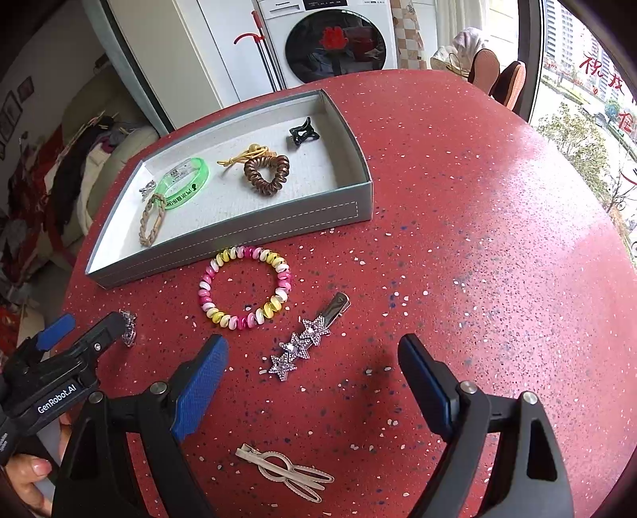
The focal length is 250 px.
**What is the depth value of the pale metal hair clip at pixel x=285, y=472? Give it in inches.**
approx. 4.0 in

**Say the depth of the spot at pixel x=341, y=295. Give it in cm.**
approx. 14.0 cm

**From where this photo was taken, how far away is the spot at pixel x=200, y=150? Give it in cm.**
approx. 29.4 cm

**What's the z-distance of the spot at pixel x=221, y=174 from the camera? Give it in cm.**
approx. 24.1 cm

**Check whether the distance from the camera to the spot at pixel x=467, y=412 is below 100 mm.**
yes

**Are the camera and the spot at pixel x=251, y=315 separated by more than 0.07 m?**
yes

